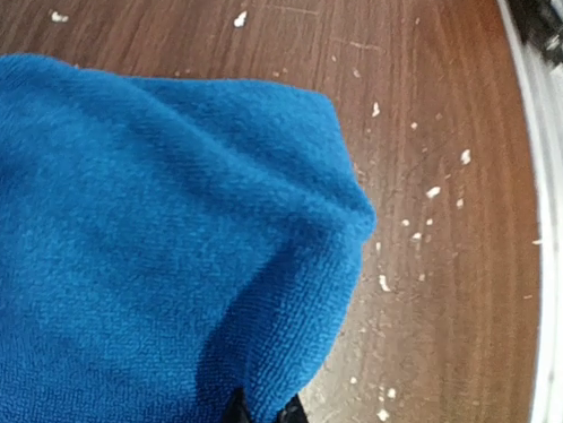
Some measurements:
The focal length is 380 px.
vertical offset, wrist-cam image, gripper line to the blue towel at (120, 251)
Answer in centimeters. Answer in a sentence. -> The TCP, moving up or down in the tool frame to center on the blue towel at (120, 251), needs to go 4.0 cm up.
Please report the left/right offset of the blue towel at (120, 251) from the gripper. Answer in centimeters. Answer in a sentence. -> In the left-right direction, the blue towel at (120, 251) is displaced from the claw by 3.6 cm to the left.
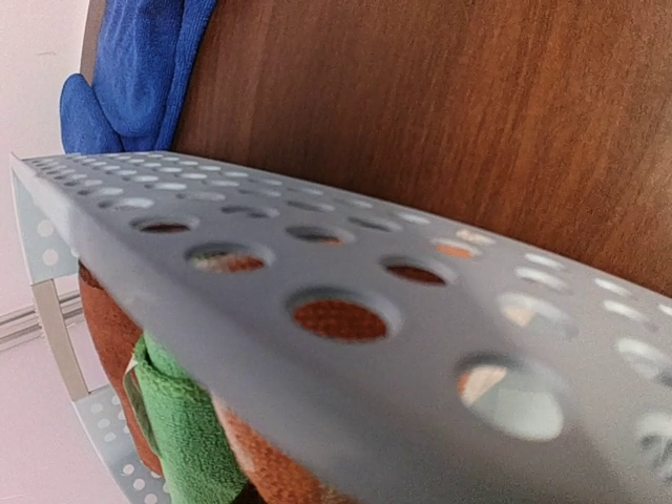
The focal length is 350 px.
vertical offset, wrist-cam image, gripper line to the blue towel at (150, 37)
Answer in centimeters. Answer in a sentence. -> The TCP, moving up or down in the tool frame to center on the blue towel at (150, 37), needs to go 13.1 cm up.
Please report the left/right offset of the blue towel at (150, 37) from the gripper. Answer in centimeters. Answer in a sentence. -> In the left-right direction, the blue towel at (150, 37) is displaced from the claw by 9.2 cm to the left.
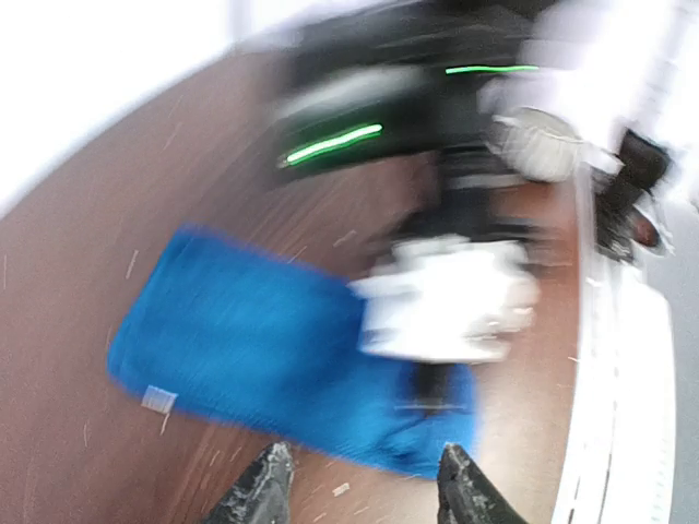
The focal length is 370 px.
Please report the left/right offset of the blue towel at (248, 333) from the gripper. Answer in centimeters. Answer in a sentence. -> In the left-right direction, the blue towel at (248, 333) is displaced from the claw by 8.8 cm to the left.
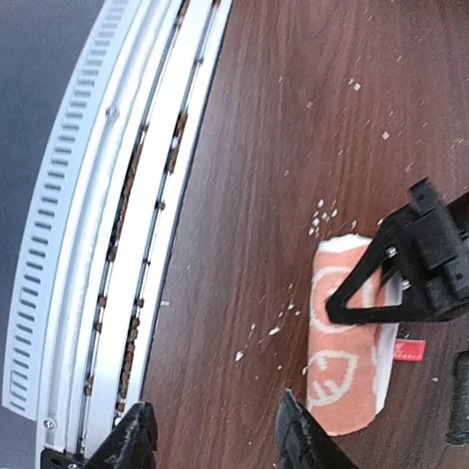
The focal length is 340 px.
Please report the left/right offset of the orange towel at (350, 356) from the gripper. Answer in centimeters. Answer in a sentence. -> In the left-right direction, the orange towel at (350, 356) is displaced from the claw by 8.7 cm to the right.
